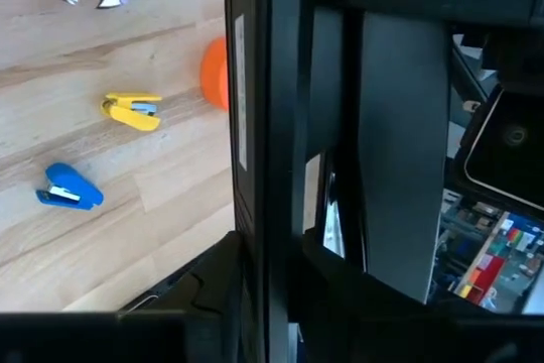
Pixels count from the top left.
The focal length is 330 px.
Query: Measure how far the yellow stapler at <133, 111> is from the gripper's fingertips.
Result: 15.4 cm
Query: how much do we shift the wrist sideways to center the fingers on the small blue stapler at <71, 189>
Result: left 11.8 cm
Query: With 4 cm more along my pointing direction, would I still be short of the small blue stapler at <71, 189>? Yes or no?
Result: yes
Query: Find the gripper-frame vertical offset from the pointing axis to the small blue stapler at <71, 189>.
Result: down 2.0 cm
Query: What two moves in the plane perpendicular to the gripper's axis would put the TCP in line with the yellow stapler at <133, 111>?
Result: left 7.9 cm / up 2.7 cm
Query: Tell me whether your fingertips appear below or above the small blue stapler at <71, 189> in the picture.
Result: below
